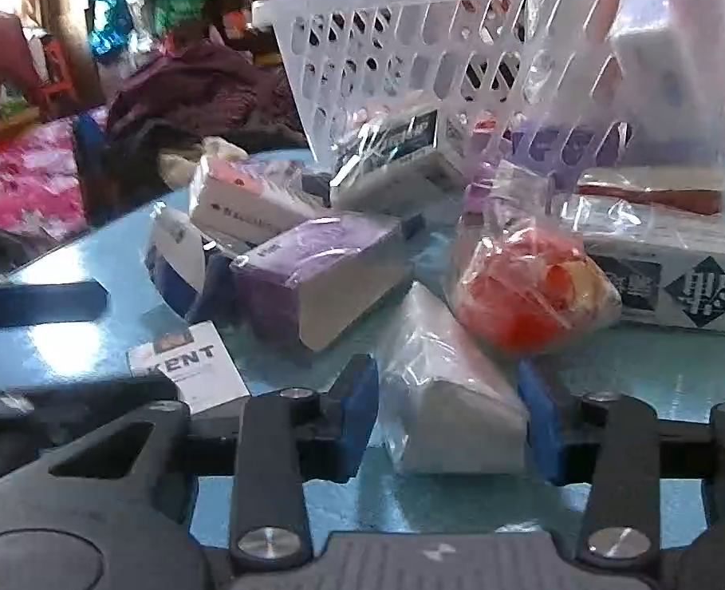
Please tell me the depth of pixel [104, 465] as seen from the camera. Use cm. 8.1 cm
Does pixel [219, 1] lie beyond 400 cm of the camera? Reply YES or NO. NO
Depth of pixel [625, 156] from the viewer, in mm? 218 mm
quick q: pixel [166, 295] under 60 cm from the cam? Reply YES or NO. YES
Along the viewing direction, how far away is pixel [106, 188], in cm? 102.9 cm
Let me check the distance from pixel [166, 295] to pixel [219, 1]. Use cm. 323.0 cm
